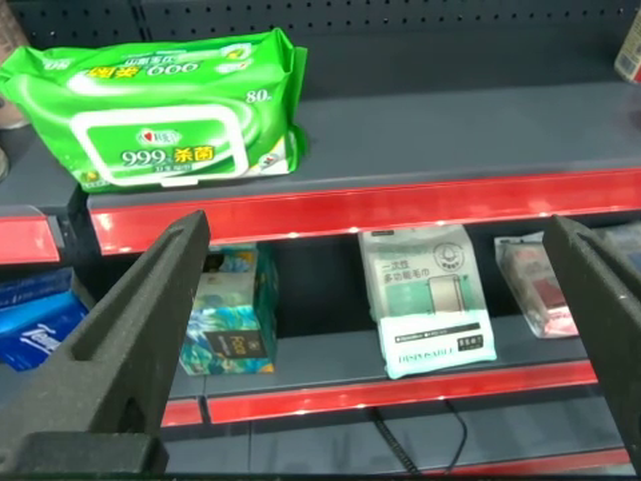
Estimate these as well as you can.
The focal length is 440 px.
**Question:** What's the distance to the spot at [606, 183] from the camera position in centimetres? Leave out the unit.
**Answer:** 37.2

**Question:** Can you tell how far the green wipes pack at pixel [160, 99] is from the camera in centimetres? Leave out the unit.
**Answer:** 30.9

**Question:** The white packet at pixel [428, 301] vs the teal box at pixel [230, 314], which is nearer the lens?
**Answer:** teal box

**Question:** What is the distance between the spot at [72, 165] and the teal box at pixel [230, 314], measured point to point in centimetres? Leave out the unit.
**Answer:** 27.7

**Question:** how far away is the spot at [72, 165] from the camera in this shot
In centimetres, please. Leave out the unit.
**Answer:** 35.6

**Question:** What depth would a depth sensor at the camera report for the spot at [437, 126] in centimetres? Leave out the unit.
**Answer:** 42.1

**Question:** The spot at [367, 298] or the spot at [501, 362]: which one is nearer the camera?
**Answer:** spot at [501, 362]

